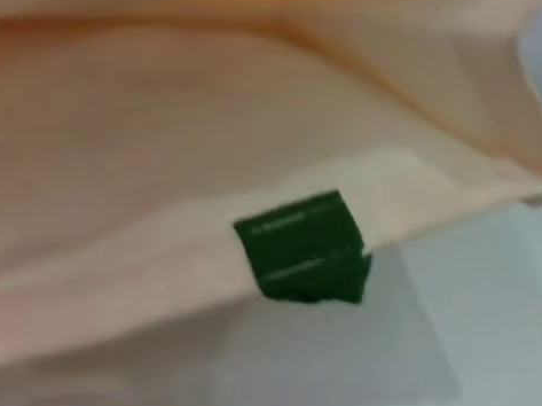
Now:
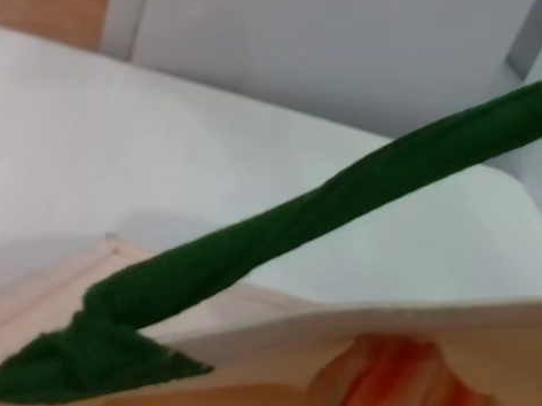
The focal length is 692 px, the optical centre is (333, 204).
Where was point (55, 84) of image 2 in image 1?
out of view
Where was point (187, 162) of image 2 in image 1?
out of view
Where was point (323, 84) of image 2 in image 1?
out of view
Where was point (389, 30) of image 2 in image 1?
out of view
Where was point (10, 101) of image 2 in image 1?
out of view
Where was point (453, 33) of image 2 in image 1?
out of view
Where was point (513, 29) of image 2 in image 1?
out of view
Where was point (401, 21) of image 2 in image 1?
out of view
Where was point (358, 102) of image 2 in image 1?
out of view
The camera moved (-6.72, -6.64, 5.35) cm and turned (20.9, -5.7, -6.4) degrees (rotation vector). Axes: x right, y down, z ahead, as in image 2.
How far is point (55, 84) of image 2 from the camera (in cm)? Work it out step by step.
In image 1: out of view, so can't triangulate
Depth ≈ 62.3 cm
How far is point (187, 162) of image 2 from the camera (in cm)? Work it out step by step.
In image 1: out of view, so can't triangulate
Depth ≈ 59.1 cm
